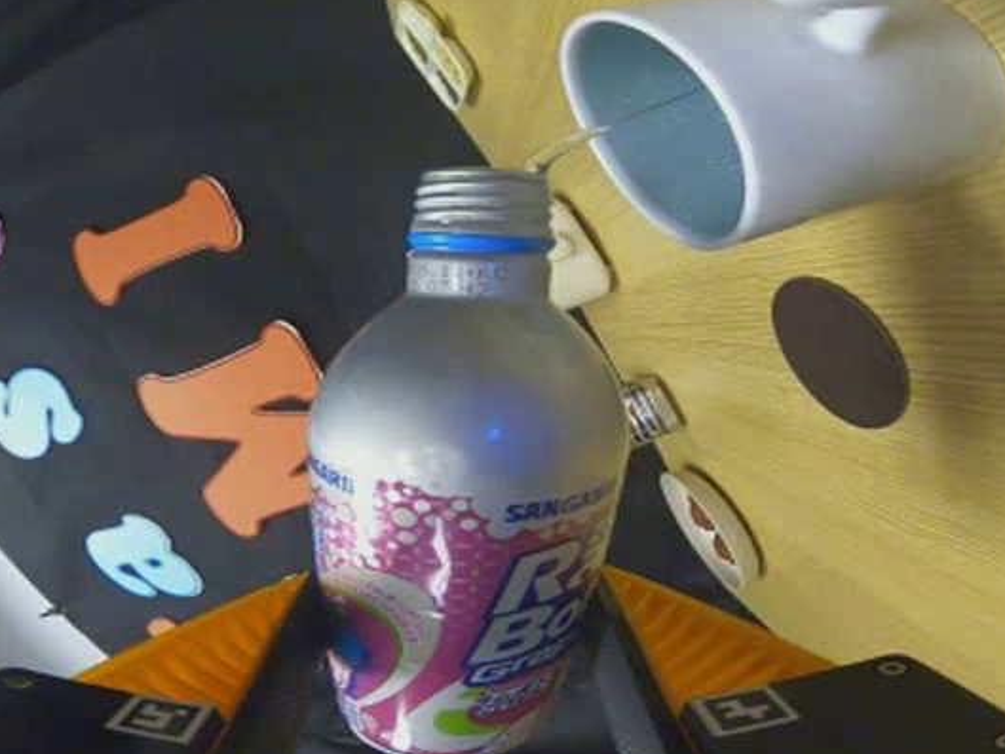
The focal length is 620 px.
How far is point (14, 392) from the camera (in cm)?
91.3
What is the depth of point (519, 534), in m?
0.100
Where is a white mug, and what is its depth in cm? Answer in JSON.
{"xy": [819, 88], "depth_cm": 7.2}
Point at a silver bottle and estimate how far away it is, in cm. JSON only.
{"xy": [464, 416], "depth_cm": 9.7}
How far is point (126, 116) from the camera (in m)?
0.799
